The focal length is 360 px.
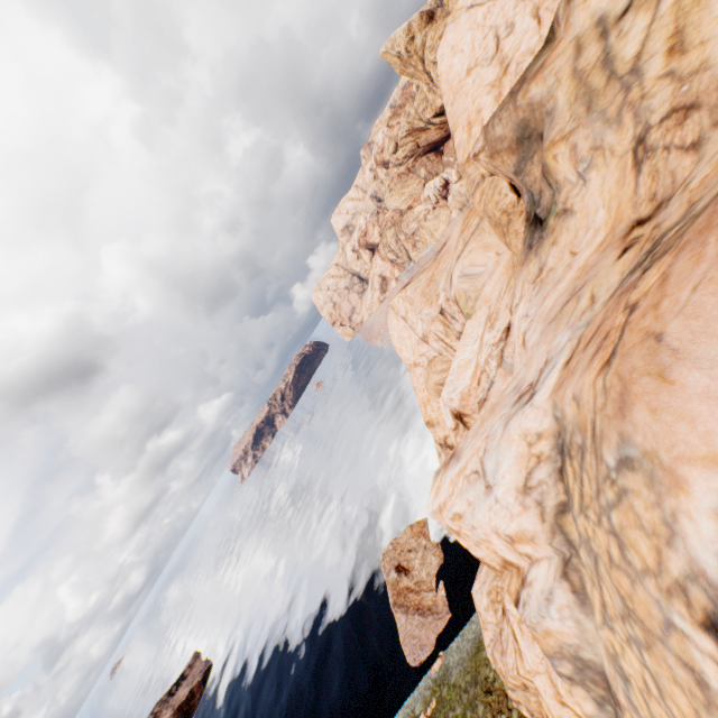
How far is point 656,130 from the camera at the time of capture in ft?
24.5

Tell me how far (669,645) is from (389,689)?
139 ft

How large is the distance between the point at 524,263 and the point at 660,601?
12476 mm

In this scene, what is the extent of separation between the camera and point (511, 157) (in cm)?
1392

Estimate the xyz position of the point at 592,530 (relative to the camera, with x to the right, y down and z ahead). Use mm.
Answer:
(3143, 2299, 4824)

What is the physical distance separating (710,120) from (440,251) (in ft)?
77.8

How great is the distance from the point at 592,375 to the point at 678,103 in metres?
6.60

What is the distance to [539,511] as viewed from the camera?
6598 millimetres

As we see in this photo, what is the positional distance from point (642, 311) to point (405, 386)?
71.8 m

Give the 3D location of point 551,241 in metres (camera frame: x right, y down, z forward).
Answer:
(6.44, -3.93, 12.02)

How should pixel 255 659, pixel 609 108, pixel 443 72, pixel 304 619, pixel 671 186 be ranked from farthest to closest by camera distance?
1. pixel 255 659
2. pixel 304 619
3. pixel 443 72
4. pixel 609 108
5. pixel 671 186

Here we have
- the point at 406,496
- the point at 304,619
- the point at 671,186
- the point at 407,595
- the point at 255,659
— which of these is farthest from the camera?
the point at 255,659

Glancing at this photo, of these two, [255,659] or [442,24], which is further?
[442,24]

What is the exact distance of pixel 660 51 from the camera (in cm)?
802

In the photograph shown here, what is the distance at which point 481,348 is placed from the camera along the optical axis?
1681cm

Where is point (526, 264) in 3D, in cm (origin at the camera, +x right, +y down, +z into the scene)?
(634, -359, 1358)

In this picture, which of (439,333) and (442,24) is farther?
(442,24)

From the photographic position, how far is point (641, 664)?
421 centimetres

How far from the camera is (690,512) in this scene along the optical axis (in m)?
2.87

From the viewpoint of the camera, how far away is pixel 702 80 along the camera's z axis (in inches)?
257

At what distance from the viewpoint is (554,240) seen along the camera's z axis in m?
11.8

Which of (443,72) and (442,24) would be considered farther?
(442,24)

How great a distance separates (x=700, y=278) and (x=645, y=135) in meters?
6.91
